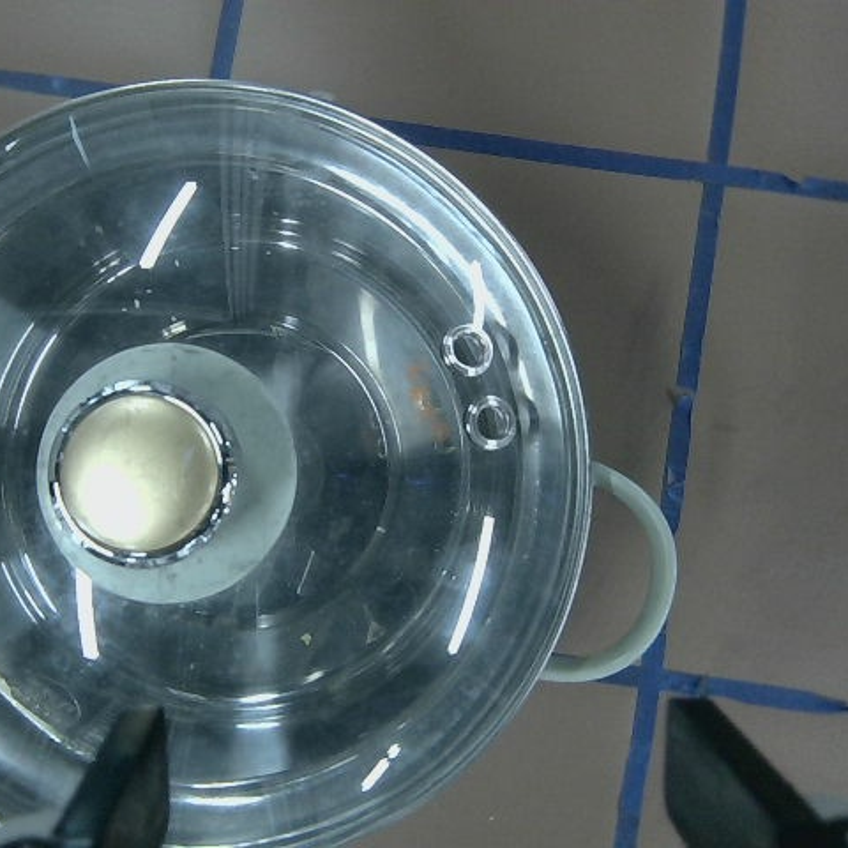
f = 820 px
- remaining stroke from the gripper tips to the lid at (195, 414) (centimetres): 4
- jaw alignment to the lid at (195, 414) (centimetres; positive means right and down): [-5, -6]
